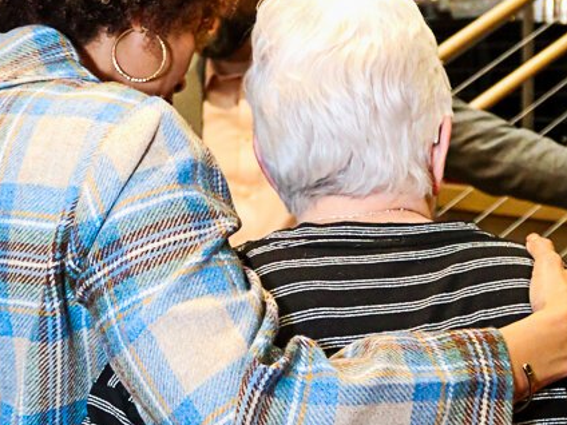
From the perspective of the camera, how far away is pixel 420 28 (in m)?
1.30

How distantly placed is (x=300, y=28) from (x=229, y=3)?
0.28 metres

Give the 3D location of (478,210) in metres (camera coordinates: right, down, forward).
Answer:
(0.89, -0.01, 5.32)

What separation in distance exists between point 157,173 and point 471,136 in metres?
1.61

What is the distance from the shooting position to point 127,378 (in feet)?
3.78

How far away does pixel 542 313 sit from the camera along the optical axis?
126 centimetres

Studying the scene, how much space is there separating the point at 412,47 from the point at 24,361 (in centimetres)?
55

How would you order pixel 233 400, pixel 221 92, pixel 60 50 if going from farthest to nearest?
pixel 221 92 → pixel 60 50 → pixel 233 400

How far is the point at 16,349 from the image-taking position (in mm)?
1235

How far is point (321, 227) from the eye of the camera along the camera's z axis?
1.33 metres

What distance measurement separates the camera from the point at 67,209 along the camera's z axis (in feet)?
3.87

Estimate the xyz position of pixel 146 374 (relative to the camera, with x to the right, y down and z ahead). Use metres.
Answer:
(-0.13, 0.16, 1.13)

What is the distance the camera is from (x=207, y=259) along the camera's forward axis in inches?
45.4

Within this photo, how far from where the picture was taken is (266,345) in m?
1.13

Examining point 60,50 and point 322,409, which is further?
point 60,50

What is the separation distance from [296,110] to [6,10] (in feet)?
1.28

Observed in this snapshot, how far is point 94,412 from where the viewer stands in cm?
122

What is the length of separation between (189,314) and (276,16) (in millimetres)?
391

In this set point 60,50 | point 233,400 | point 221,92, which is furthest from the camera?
point 221,92

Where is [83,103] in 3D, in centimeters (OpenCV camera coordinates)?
(-22, -12, 124)

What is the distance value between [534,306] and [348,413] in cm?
28

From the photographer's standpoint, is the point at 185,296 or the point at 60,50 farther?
the point at 60,50
